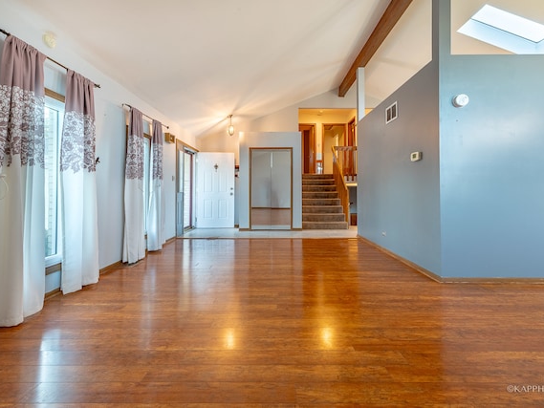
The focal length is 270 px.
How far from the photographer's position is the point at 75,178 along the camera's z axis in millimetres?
2943

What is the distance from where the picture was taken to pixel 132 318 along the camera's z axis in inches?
91.3

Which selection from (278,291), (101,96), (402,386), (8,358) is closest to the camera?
(402,386)

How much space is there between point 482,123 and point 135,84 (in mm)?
4620

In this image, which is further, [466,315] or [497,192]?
[497,192]

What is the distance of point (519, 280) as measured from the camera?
306 cm

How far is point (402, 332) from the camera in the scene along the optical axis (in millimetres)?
2005

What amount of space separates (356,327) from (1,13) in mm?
3718

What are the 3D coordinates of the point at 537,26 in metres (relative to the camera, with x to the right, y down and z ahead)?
(4.25, -2.84, 4.27)

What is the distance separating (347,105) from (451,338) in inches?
325

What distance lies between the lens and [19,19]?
2388 millimetres

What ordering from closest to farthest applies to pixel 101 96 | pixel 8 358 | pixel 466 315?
1. pixel 8 358
2. pixel 466 315
3. pixel 101 96

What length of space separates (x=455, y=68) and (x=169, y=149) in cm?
505

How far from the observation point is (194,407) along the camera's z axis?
133 centimetres

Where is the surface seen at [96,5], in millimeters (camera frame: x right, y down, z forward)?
(-1607, -1823, 2561)

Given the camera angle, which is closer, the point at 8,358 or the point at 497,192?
the point at 8,358

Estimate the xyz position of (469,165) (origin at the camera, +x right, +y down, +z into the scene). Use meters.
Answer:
(2.29, -0.44, 3.11)

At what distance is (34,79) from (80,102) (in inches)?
24.1

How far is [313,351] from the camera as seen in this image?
5.84 ft

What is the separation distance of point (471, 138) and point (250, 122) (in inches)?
263

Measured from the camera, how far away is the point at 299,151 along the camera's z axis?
7578mm

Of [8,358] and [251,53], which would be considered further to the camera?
[251,53]

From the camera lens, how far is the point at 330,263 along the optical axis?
4063mm
